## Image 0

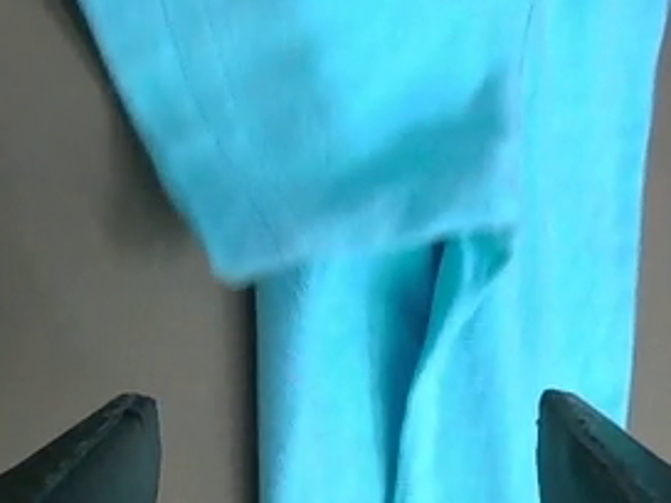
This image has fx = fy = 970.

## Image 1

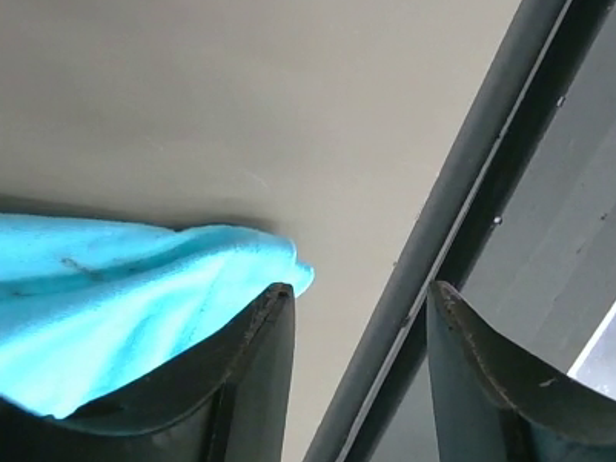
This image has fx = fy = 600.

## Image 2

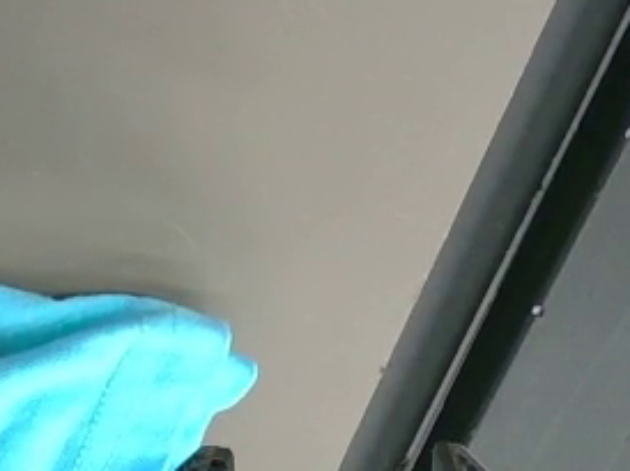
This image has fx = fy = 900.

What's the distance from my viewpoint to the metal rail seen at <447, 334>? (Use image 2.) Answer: 25.0 centimetres
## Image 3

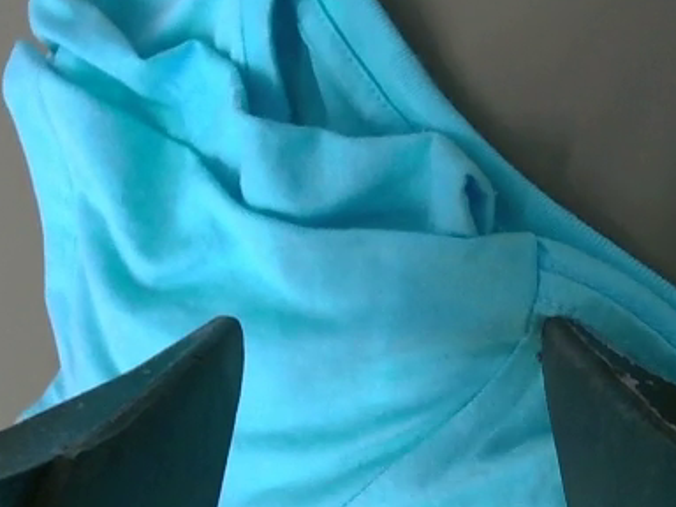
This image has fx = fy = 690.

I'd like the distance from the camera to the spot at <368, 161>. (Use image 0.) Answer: 19.2 centimetres
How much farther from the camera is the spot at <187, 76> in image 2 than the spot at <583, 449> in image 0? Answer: 5.9 centimetres
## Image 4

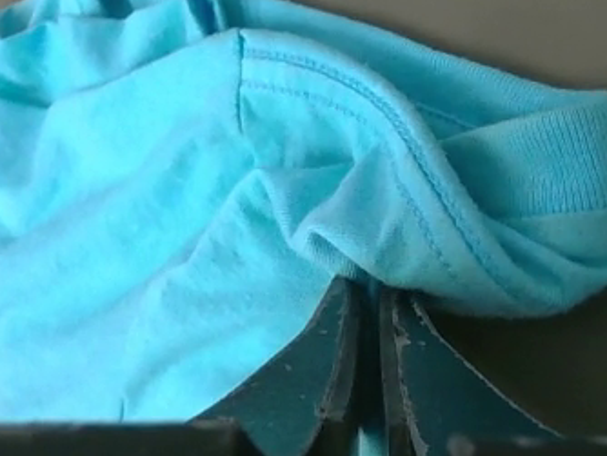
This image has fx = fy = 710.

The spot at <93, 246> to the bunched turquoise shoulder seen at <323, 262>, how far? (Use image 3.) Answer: 8.4 centimetres
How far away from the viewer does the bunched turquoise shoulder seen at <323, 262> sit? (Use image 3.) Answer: 15.8 centimetres
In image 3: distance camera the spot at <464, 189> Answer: 14.3 centimetres
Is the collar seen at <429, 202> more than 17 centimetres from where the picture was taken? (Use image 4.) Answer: No
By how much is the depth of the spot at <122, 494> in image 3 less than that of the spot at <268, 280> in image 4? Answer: 7.3 centimetres
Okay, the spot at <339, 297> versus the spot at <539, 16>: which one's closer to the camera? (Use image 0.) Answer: The spot at <339, 297>
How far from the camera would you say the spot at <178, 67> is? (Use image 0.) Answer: 16.8 centimetres
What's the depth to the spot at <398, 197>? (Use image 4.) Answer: 13.3 centimetres
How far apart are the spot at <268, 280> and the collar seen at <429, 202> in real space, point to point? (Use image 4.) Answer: 4.7 centimetres
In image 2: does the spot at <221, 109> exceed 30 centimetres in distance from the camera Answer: No
